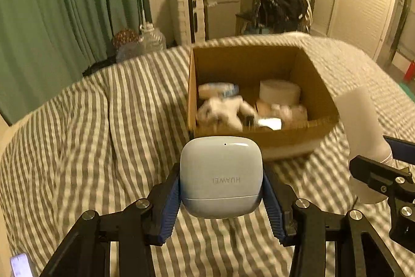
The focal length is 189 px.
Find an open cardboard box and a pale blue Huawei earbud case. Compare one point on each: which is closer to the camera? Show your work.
Open cardboard box: pixel (314, 82), depth: about 29.8 cm
Pale blue Huawei earbud case: pixel (221, 176), depth: about 9.4 cm
Comparison: 9.4 < 29.8
Closer to the camera: pale blue Huawei earbud case
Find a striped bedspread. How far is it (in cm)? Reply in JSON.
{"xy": [76, 155], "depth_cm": 21.8}
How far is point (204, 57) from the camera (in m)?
0.34
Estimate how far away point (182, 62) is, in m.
0.45
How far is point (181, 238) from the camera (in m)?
0.22
